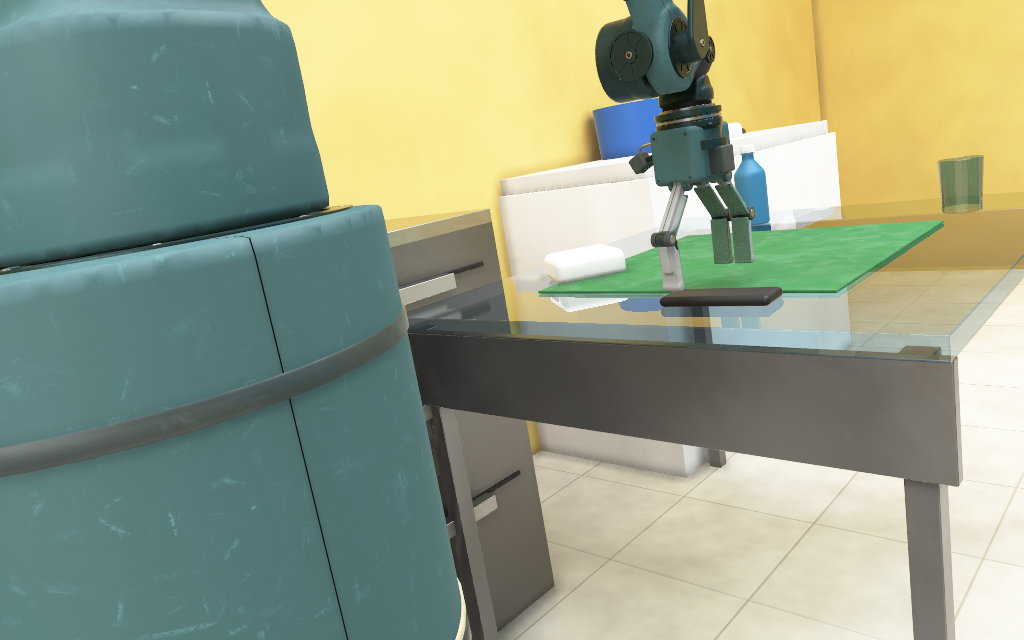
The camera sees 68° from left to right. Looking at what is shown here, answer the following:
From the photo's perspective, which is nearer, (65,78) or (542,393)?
(65,78)

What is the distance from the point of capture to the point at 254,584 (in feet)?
1.085

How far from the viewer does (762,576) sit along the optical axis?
1629 mm

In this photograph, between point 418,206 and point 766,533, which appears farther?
point 418,206

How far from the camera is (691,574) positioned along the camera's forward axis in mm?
1681

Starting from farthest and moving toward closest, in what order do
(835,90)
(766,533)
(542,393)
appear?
1. (835,90)
2. (766,533)
3. (542,393)

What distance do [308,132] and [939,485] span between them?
29.76 inches

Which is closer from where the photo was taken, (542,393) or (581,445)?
(542,393)

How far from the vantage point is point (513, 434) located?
1.613 metres

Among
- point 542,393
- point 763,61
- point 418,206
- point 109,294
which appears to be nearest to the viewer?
point 109,294

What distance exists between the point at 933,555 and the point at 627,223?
4.352 feet

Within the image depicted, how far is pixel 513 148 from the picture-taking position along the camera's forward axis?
7.842 ft

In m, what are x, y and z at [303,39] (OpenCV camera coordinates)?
(-0.509, -0.684, 1.840)

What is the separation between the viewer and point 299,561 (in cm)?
34.3

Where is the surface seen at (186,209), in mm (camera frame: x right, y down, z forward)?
(-155, -53, 359)

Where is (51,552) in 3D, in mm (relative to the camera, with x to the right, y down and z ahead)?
(-184, 93, 302)

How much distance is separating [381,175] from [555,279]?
815mm

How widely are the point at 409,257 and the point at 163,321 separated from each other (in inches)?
43.35

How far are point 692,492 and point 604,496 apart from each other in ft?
0.795

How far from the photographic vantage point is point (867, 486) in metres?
1.929

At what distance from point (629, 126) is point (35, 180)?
2287 millimetres

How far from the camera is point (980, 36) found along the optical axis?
363.3 cm

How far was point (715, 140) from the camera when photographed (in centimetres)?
99.8
